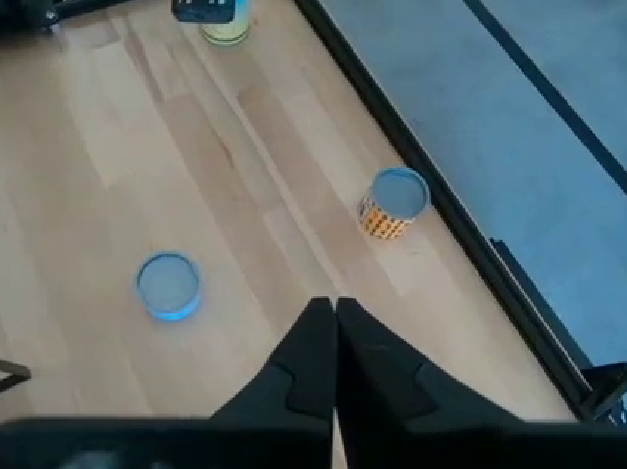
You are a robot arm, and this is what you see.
Operator: How much distance separates the camera from the labelled can at (394, 201)? Answer in centimetres.
Robot: The depth of the labelled can at (394, 201) is 51.3 centimeters.
Operator: The labelled can at (394, 201) width? Answer in centimetres.
Robot: Side to side, the width of the labelled can at (394, 201) is about 5.6 centimeters.
Operator: What does the labelled can at (394, 201) measure lengthwise? Answer in centimetres.
Robot: The longest visible dimension of the labelled can at (394, 201) is 8.1 centimeters.
